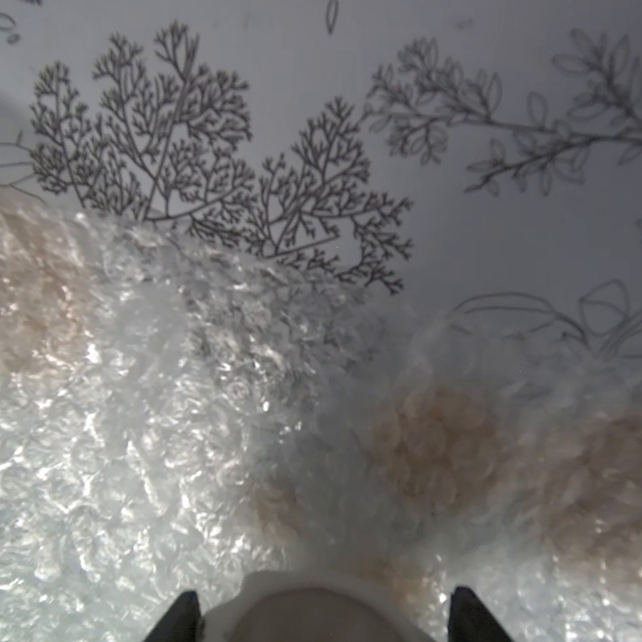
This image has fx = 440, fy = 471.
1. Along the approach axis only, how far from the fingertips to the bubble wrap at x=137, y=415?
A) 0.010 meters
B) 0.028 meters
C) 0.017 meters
B
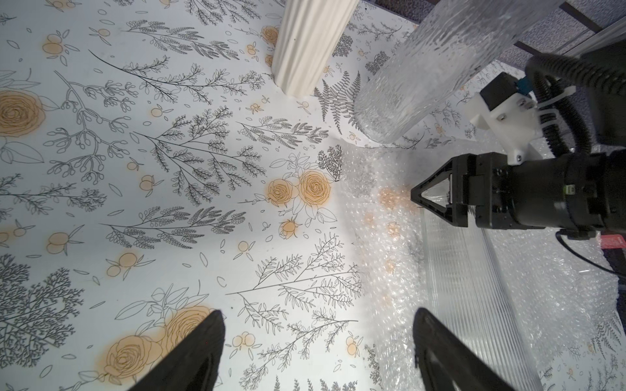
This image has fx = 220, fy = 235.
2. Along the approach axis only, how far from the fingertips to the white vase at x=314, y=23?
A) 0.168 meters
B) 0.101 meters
A
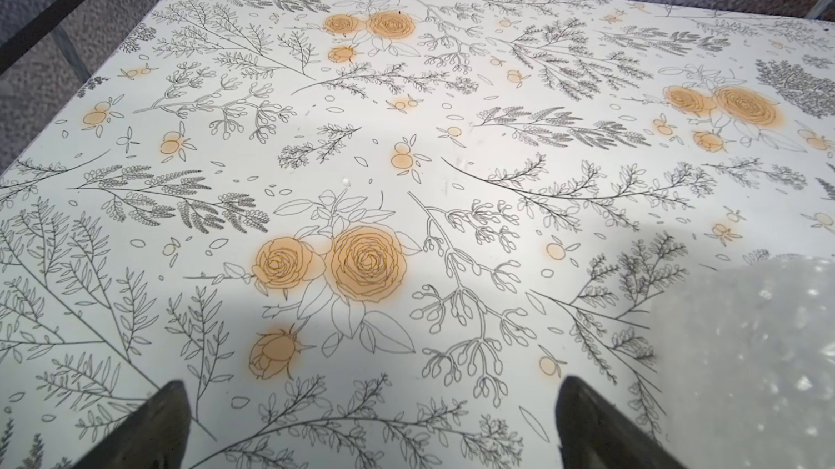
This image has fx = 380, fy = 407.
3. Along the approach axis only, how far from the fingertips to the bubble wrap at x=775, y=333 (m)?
0.017 meters
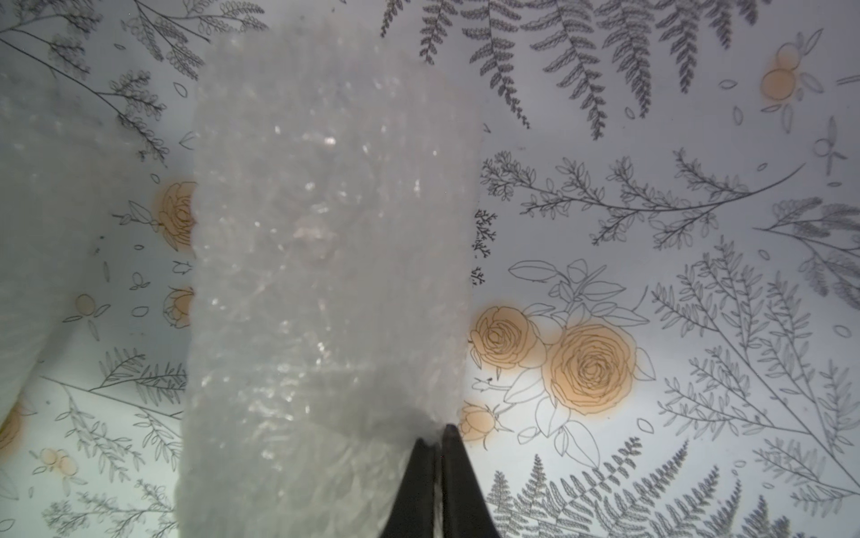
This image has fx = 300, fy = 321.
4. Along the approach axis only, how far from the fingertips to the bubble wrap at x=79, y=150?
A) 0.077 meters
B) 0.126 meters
A
